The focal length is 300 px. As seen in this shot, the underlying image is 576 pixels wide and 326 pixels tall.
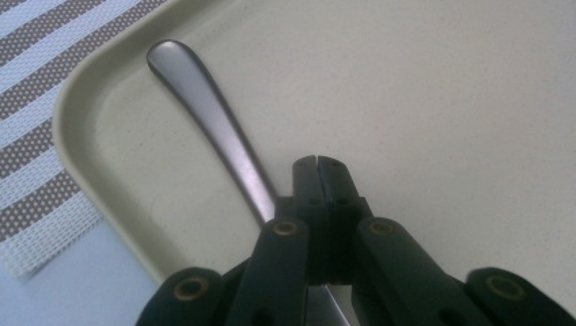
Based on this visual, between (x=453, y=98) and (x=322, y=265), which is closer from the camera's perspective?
(x=322, y=265)

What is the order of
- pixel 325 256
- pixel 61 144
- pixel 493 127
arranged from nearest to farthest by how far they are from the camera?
pixel 325 256 < pixel 61 144 < pixel 493 127

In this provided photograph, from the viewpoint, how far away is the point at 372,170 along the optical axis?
0.392 feet

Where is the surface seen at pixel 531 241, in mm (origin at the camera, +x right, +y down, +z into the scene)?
(97, 31, 116)

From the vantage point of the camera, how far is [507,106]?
12.9 cm

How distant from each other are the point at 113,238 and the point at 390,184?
0.361 feet

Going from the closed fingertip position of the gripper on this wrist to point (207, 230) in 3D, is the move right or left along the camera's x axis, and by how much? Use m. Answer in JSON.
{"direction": "left", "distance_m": 0.040}

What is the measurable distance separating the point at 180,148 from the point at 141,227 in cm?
3.3

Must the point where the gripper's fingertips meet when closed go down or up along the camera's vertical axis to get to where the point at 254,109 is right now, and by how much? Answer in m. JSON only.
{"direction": "up", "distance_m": 0.030}

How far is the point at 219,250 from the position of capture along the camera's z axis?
0.110 meters

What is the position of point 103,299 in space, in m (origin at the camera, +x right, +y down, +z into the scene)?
(-0.067, 0.050, 0.107)

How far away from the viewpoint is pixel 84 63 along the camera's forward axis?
112 millimetres

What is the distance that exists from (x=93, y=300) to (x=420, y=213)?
0.128 m

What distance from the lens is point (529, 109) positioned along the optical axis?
129 mm

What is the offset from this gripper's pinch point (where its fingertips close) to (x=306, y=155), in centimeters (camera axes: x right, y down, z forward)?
(-0.2, -1.1, 0.6)

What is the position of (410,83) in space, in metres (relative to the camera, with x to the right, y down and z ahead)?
(0.054, -0.035, 0.129)

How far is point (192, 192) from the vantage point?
114 mm

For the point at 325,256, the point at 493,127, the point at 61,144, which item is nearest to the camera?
the point at 325,256

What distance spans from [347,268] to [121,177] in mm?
90

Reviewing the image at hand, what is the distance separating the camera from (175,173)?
0.379 feet

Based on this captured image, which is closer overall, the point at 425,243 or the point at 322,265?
the point at 322,265

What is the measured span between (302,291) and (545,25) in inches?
6.84

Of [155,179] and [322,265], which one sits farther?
[155,179]

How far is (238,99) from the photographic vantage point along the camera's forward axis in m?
0.124

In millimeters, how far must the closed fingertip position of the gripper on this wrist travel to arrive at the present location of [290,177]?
10

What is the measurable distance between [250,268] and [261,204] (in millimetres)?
53

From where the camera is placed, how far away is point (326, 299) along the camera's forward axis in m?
0.090
